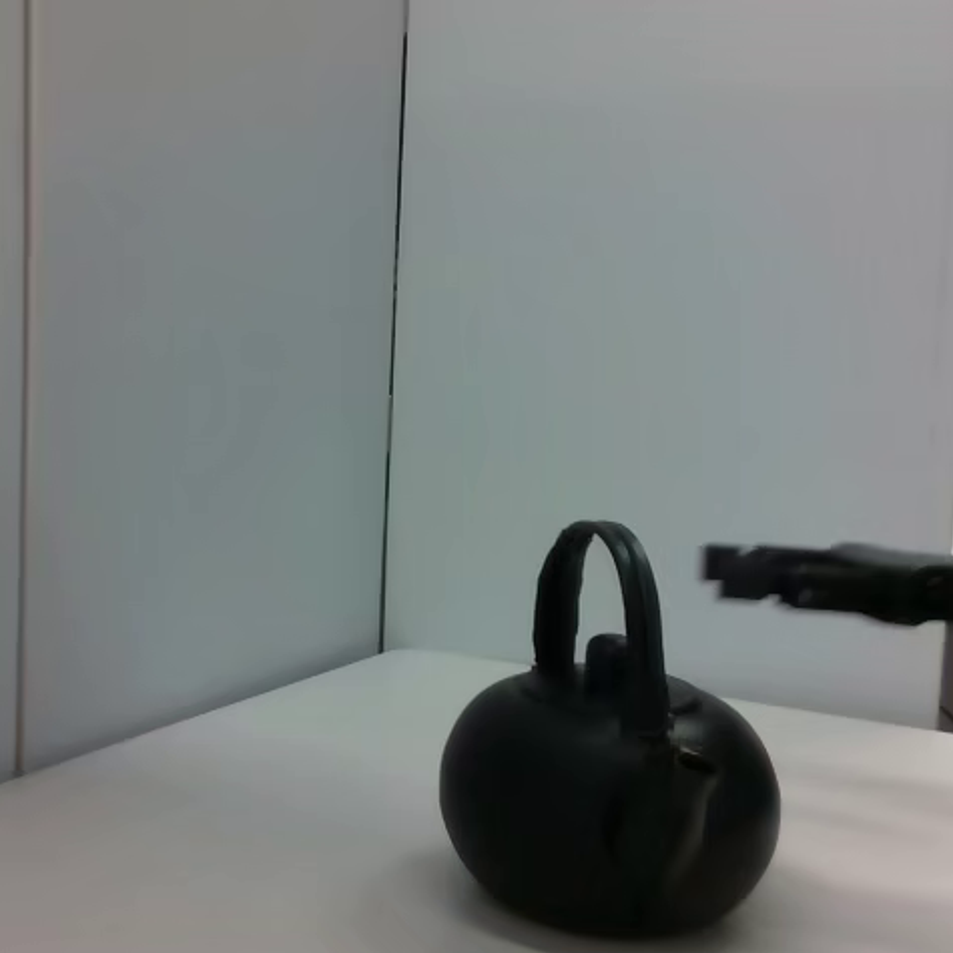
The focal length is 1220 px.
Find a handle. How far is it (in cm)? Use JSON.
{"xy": [645, 626], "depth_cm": 46.4}
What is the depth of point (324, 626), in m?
0.910
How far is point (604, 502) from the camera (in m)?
0.902
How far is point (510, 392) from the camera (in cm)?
93.1
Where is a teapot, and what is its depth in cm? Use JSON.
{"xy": [608, 813], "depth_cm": 44.5}
